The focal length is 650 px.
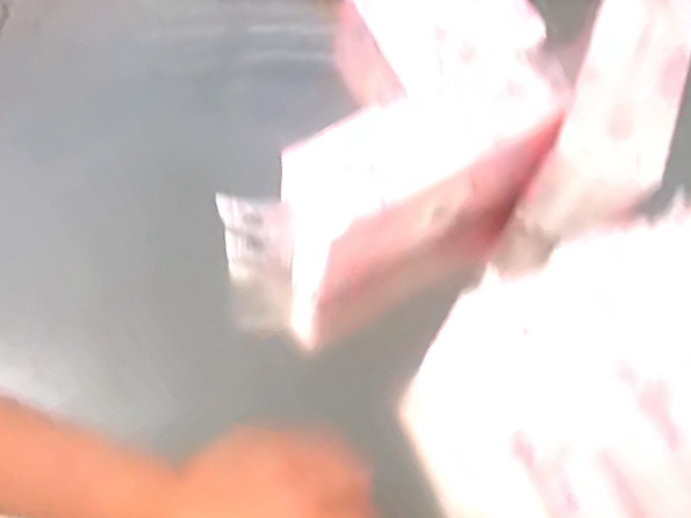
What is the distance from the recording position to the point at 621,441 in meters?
0.441

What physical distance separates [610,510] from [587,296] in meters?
0.146

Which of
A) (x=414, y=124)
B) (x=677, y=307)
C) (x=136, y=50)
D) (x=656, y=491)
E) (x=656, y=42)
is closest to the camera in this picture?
(x=656, y=491)

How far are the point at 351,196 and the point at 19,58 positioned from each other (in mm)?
481

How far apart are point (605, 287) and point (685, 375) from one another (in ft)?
0.257

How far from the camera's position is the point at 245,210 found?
0.525 meters

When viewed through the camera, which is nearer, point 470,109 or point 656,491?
point 656,491

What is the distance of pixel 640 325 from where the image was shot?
18.69 inches

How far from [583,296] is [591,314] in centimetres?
1.4

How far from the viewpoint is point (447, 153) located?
531 millimetres

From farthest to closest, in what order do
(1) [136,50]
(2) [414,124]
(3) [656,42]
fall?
(1) [136,50] > (3) [656,42] > (2) [414,124]

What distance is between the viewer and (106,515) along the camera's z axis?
1.152 feet

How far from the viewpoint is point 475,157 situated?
533 mm

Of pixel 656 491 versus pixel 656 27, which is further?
pixel 656 27

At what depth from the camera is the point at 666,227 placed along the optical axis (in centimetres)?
52.1

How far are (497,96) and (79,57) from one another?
19.95 inches

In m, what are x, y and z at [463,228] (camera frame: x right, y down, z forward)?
(0.117, -0.031, 0.653)

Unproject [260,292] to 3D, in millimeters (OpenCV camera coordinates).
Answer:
(-85, 33, 645)

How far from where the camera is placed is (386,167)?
514 mm

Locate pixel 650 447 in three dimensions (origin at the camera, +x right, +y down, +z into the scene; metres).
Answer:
(0.198, 0.123, 0.433)

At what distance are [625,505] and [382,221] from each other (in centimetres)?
25.7

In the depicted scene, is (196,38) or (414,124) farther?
(196,38)

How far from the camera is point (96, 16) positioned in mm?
761
